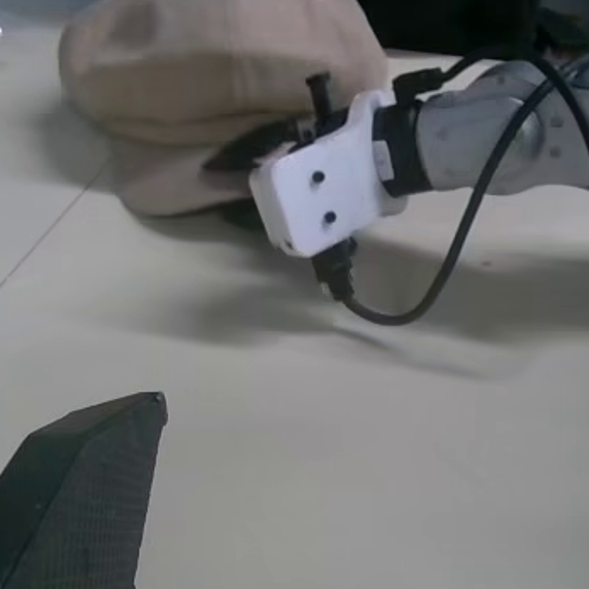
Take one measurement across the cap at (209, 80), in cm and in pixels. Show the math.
Physical size ~ 19.1 cm
Opposite edges: (107, 132), (359, 6)
Size in pixels = sqrt((359 - 107)**2 + (132 - 6)**2) = 282 px
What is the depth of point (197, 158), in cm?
41.1
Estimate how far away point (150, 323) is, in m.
0.352
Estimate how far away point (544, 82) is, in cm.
28.8
